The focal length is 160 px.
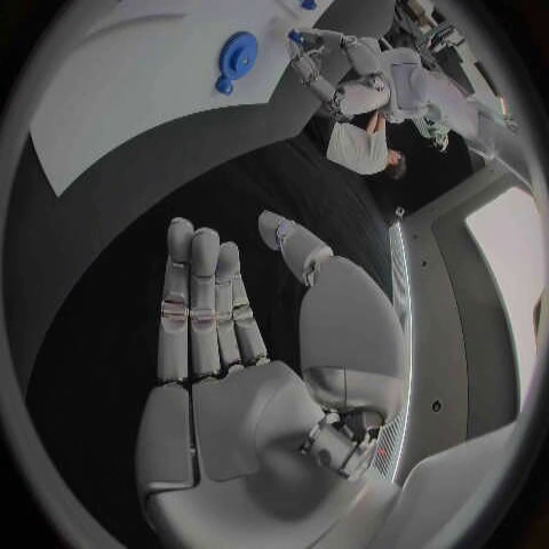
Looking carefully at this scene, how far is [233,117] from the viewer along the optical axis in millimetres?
246

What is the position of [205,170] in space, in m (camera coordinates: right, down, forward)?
(-0.158, -0.200, 0.321)

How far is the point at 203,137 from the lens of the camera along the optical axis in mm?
227

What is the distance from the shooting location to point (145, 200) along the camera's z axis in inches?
8.36

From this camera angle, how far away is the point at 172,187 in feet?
0.84

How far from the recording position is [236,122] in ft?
0.88

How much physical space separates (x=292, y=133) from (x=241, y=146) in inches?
14.69

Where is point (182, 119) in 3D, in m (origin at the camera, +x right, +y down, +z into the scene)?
(-0.127, -0.179, 0.157)

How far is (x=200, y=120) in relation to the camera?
0.618 feet

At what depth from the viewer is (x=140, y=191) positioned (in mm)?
184

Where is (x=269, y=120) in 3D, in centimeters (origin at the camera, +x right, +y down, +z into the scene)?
(-0.3, -35.8, 36.4)

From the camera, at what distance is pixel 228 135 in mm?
284

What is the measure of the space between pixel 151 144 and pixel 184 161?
9.5cm

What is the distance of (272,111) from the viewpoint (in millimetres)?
334
